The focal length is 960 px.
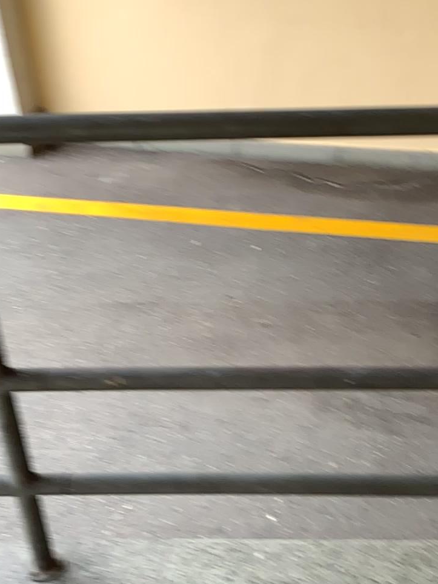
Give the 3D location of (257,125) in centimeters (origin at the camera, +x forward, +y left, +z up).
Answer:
(139, -6, 24)

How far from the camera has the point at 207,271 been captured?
4757mm

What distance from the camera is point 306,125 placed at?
55.0 inches

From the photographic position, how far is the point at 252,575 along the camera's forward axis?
1.87m

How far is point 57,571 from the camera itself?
1923 mm

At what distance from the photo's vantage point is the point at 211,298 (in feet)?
14.7

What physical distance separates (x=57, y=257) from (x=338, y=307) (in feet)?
5.16

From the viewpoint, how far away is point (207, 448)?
3518mm

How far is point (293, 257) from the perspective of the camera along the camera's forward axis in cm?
484

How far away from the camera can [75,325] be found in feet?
14.0

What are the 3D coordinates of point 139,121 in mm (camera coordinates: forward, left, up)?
(1456, 118, 253)

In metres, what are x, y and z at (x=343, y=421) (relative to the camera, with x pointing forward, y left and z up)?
(3.65, -0.48, -0.50)

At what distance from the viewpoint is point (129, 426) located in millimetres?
3674
